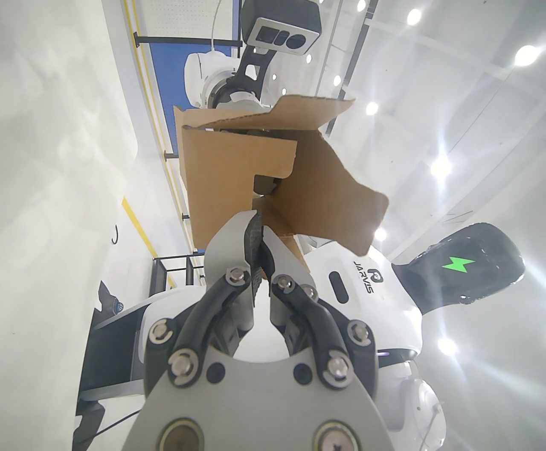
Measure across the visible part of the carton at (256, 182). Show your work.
Real size ≈ 9.2 cm
Edges: (186, 189), (348, 173)
Apparent size = √((348 - 186)² + (189 - 173)²) = 163 px
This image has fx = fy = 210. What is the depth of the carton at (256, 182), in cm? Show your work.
Distance from the camera = focal length · real size / apparent size = 210 · 9.2 / 163 = 11.9 cm
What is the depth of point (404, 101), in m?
3.39
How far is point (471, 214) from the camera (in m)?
3.11
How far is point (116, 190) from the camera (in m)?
0.43
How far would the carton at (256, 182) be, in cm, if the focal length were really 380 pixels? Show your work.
Distance from the camera = focal length · real size / apparent size = 380 · 9.2 / 163 = 21.4 cm
